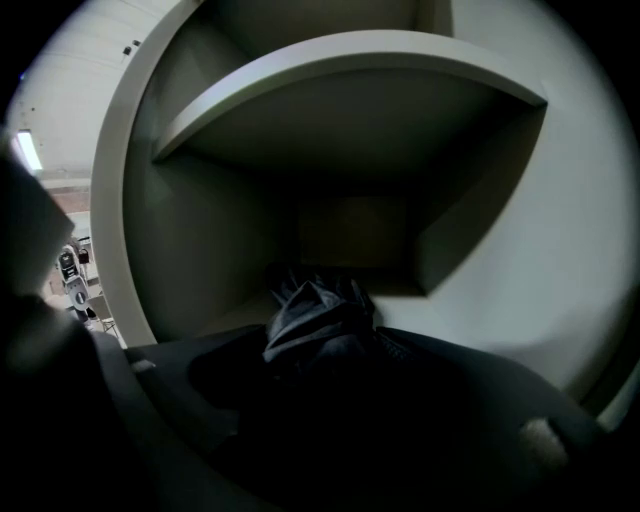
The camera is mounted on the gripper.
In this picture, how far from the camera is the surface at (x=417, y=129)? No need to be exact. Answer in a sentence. Looking through the camera, the surface at (x=417, y=129) is about 10 cm away.
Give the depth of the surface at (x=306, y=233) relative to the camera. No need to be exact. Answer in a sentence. From the viewpoint of this photo, the surface at (x=306, y=233) is 42 cm away.
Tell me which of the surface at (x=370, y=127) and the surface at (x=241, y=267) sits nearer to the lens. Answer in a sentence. Between the surface at (x=370, y=127) and the surface at (x=241, y=267), the one more in the foreground is the surface at (x=370, y=127).
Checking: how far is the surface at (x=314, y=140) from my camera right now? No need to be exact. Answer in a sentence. In this image, the depth of the surface at (x=314, y=140) is roughly 14 cm.
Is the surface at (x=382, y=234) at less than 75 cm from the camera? Yes.
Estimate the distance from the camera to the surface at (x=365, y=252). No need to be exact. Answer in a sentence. From the viewpoint of this photo, the surface at (x=365, y=252) is 39 cm away.
